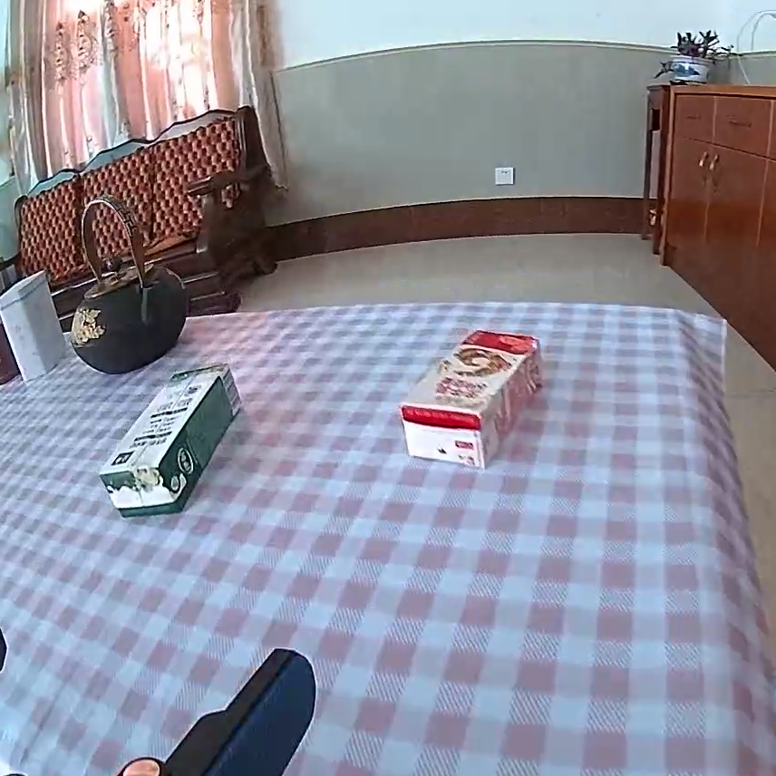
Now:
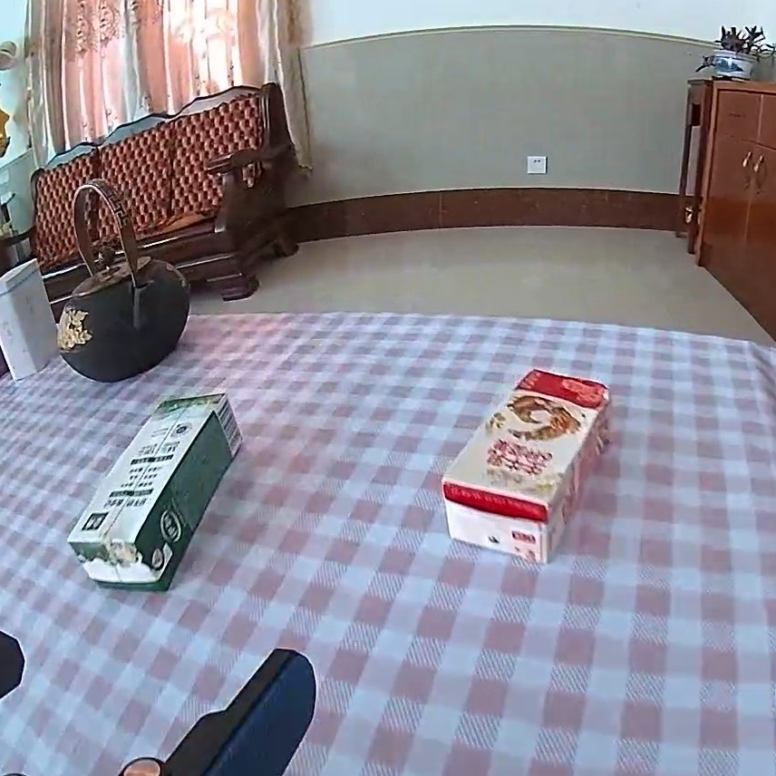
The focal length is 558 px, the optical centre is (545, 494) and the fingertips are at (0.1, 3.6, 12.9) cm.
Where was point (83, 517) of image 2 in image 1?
[110, 460]
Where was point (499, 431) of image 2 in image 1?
[447, 371]
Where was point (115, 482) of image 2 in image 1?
[138, 431]
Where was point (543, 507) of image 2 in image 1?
[476, 417]
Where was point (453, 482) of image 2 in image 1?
[409, 405]
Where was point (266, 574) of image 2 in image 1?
[262, 492]
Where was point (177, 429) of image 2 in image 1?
[189, 390]
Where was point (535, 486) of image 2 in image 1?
[471, 404]
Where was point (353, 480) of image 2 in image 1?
[333, 424]
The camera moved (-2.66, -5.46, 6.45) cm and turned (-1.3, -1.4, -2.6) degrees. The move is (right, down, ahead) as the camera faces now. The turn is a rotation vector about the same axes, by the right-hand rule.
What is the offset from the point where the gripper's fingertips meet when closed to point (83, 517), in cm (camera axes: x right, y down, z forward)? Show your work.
Same point in image 1: (110, 460)
Lens distortion: too large to triangulate
Depth ≈ 21.8 cm
Right of the camera ≈ -24.2 cm
Down from the camera ≈ 1.2 cm
Offset = (right, down, depth) − fingertips = (-24.2, 1.2, 21.8) − (0.1, 3.6, 12.9) = (-24.3, -2.4, 8.9) cm
Between the fingers? no
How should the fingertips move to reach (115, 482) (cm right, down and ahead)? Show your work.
Same point in image 1: (138, 431)
Lens distortion: too large to triangulate
Depth ≈ 23.8 cm
Right of the camera ≈ -23.5 cm
Down from the camera ≈ -0.6 cm
Offset = (right, down, depth) − fingertips = (-23.5, -0.6, 23.8) − (0.1, 3.6, 12.9) = (-23.6, -4.2, 10.9) cm
Between the fingers? no
